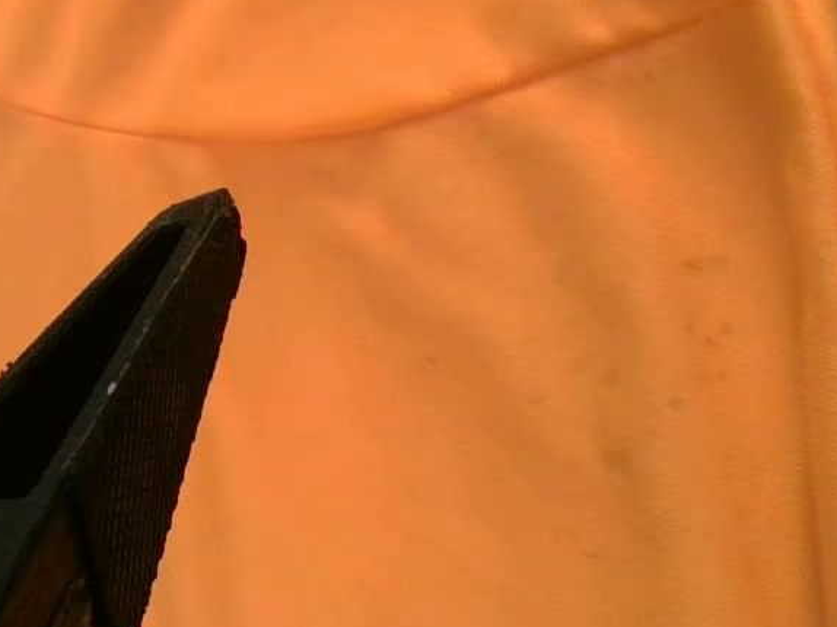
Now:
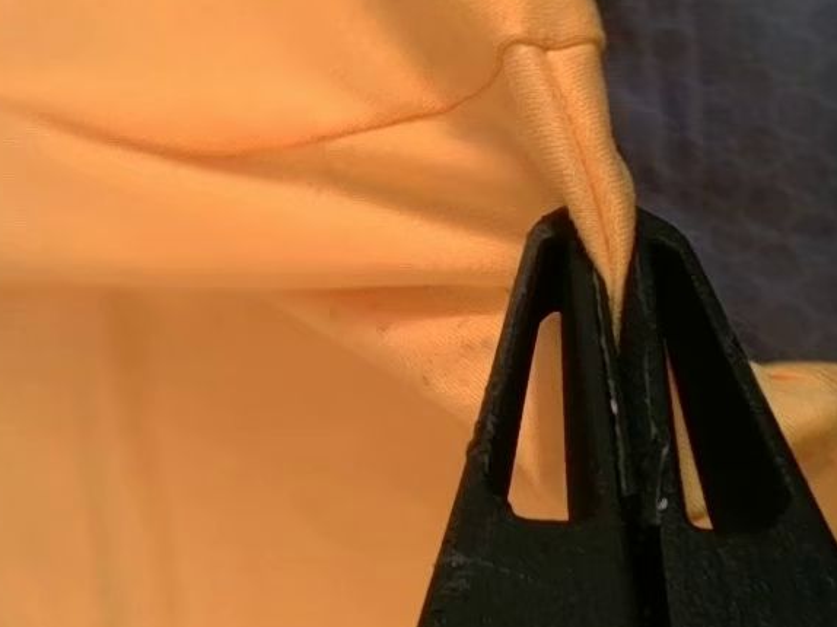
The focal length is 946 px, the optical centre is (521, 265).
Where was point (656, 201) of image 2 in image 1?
out of view
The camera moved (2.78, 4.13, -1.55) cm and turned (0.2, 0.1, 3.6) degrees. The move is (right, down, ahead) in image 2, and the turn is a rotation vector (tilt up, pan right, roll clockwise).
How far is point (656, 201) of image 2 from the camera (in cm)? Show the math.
Match in image 1: out of view, so can't triangulate
Depth by eye: about 15.3 cm
